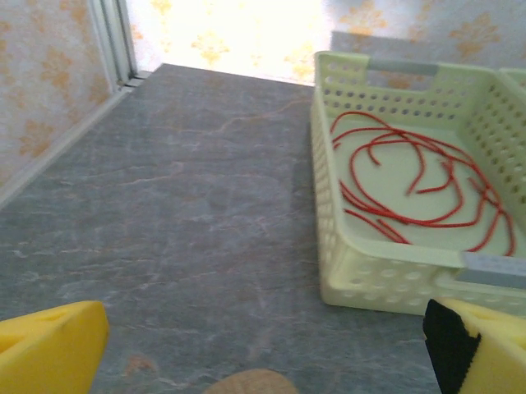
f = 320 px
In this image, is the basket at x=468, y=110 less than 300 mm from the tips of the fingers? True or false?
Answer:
false
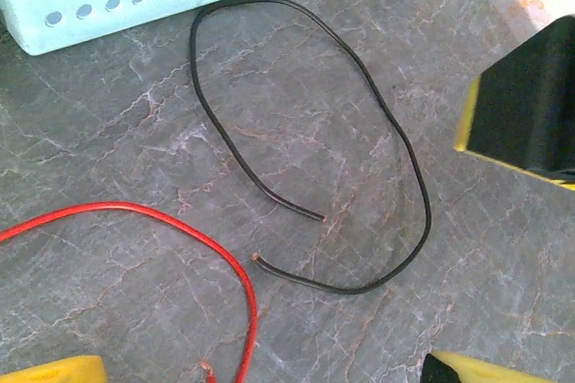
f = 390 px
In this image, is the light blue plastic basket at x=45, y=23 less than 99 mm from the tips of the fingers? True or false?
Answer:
false
